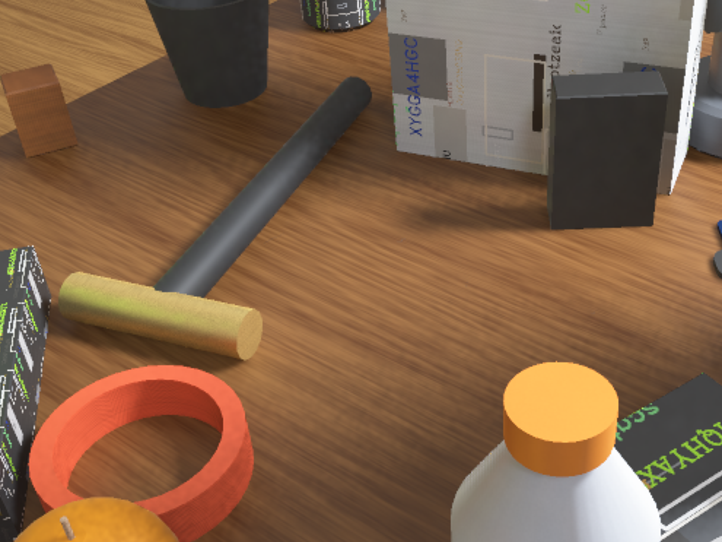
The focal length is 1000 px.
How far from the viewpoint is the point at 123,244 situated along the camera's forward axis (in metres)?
0.62

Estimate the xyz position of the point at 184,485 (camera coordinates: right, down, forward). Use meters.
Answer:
(-0.075, 0.091, 0.427)

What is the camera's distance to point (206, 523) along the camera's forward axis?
1.422 ft

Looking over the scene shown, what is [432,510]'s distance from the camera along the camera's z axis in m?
0.43

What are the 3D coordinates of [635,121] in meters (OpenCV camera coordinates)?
(0.152, -0.082, 0.547)

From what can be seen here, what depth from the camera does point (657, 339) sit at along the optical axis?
509mm

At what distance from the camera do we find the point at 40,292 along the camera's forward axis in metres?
0.56

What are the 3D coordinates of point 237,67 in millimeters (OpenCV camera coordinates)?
(-90, -147, 735)

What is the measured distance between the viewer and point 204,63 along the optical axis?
72.7cm

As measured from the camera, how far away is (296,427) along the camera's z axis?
0.48m

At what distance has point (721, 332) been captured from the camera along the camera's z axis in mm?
509

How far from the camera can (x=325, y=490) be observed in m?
0.45
